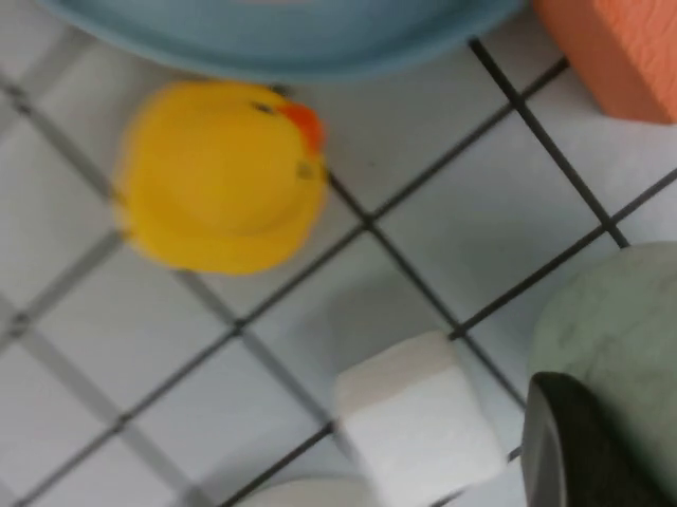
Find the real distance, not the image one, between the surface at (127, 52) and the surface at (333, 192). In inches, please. 2.4 inches.
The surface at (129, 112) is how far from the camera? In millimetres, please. 163 millimetres.
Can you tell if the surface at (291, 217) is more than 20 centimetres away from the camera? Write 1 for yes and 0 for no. 0
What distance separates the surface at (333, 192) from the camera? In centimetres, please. 16.8 centimetres.
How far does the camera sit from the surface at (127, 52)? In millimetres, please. 157 millimetres.
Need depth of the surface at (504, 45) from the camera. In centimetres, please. 15.8 centimetres.
